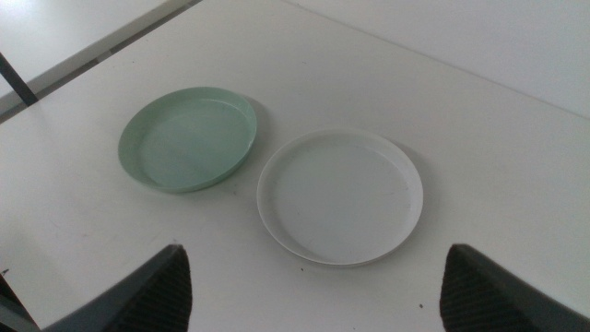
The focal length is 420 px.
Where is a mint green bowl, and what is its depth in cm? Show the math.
Pixel: (187, 137)
Edge pixels: (120, 162), (254, 118)
Size in the image = √((254 - 120)² + (162 - 118)²) = 141 px
True size ≈ 18.7 cm
Distance from the camera = focal length × true size / size in the image = 420 × 18.7 / 141 = 55.7 cm
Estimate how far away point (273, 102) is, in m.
0.62
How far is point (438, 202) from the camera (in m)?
0.48
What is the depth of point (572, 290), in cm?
40.2
